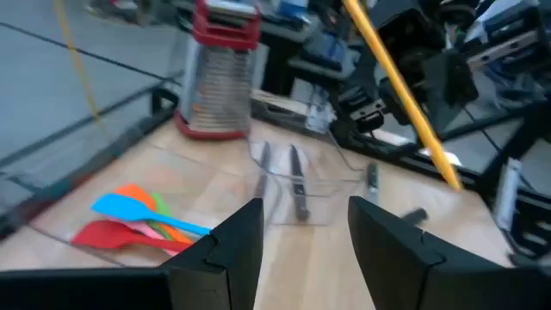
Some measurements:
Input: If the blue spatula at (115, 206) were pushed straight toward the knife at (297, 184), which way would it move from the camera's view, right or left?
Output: Right
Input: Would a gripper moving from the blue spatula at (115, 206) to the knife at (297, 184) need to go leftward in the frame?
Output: No
